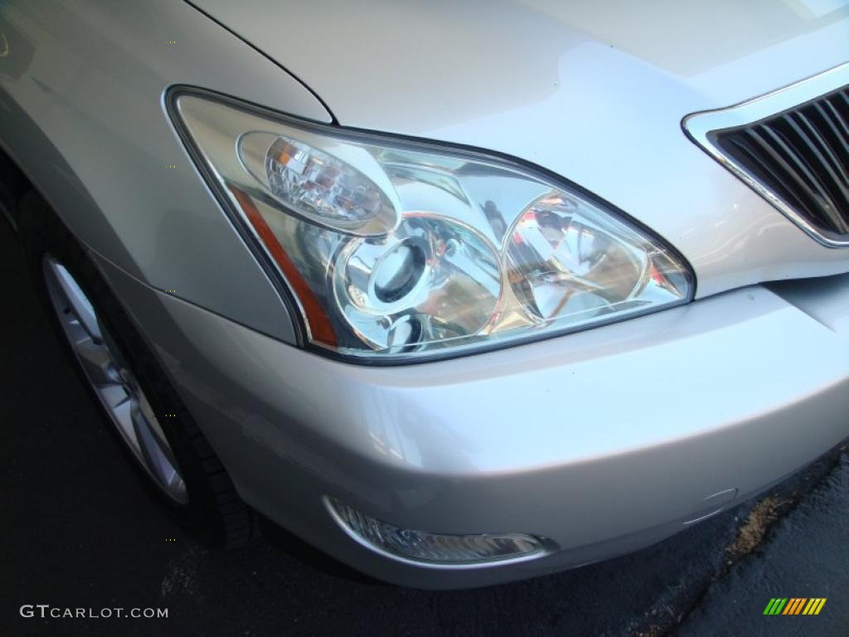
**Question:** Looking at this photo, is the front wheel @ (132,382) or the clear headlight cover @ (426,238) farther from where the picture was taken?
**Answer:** The front wheel.

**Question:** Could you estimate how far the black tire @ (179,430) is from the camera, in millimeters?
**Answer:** 1732 millimeters.

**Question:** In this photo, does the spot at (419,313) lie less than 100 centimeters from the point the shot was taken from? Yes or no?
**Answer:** No.

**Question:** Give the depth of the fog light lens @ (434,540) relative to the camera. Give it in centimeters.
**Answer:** 157.5 centimeters.

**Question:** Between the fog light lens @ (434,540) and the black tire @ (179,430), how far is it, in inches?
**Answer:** 16.7 inches.

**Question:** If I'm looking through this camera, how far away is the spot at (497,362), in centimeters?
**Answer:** 150.8 centimeters.

